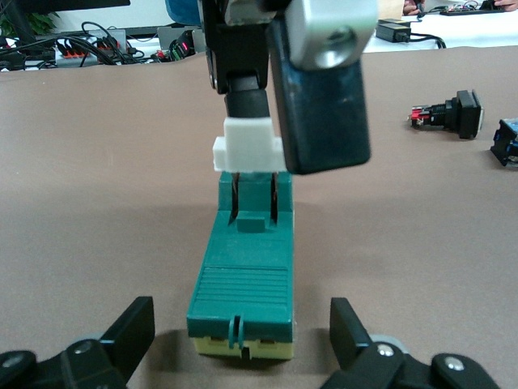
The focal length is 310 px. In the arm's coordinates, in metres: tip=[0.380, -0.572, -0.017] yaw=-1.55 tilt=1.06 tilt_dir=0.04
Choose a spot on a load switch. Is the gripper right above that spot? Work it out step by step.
Load switch: at (243, 275)
Spot straight below the gripper: (241, 316)
Error right in the picture ≈ 0.004 m
Error up in the picture ≈ -0.006 m (as if seen from straight overhead; perspective puts the point's pixel above the landing spot)
Picture right, in the arm's axes = (cos(yaw), sin(yaw)) = (cos(-1.55), sin(-1.55)) = (0.021, -1.000)
Picture up, in the arm's axes = (-sin(yaw), cos(yaw)) = (1.000, 0.021)
Move = error right × picture right + error up × picture up = 0.004 × (0.021, -1.000) + (-0.006) × (1.000, 0.021) = (-0.006, -0.004) m
New position = tip + move = (0.380, -0.572) + (-0.006, -0.004) = (0.374, -0.576) m
Distance to move = √((-0.006)² + (-0.004)²) = 0.007 m
Lined up (within 0.02 m)? 0.007 < 0.02, so yes
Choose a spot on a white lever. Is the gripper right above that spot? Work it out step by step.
White lever: at (247, 147)
Spot straight below the gripper: (241, 316)
Error right in the picture ≈ 0.007 m
Error up in the picture ≈ 0.051 m
Picture right, in the arm's axes = (cos(yaw), sin(yaw)) = (cos(-1.55), sin(-1.55)) = (0.021, -1.000)
Picture up, in the arm's axes = (-sin(yaw), cos(yaw)) = (1.000, 0.021)
Move = error right × picture right + error up × picture up = 0.007 × (0.021, -1.000) + 0.051 × (1.000, 0.021) = (0.051, -0.006) m
New position = tip + move = (0.380, -0.572) + (0.051, -0.006) = (0.431, -0.578) m
Distance to move = √(0.051² + (-0.006)²) = 0.051 m
Lined up (within 0.02 m)? 0.051 ≥ 0.02, so no
